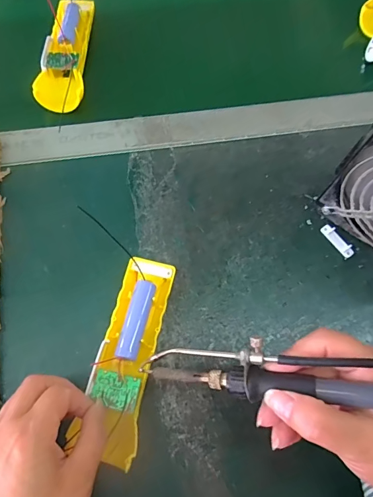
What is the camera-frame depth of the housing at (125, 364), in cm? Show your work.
Opposite edges: (147, 259), (104, 462)
Actual span parallel to the image plane: about 16.6 cm
Span in pixels = sqrt((147 - 104)^2 + (462 - 259)^2) = 208 px
Focal length: about 370 px
Depth = focal length * actual span / span in pixels = 370 * 16.6 / 208 = 29.5 cm
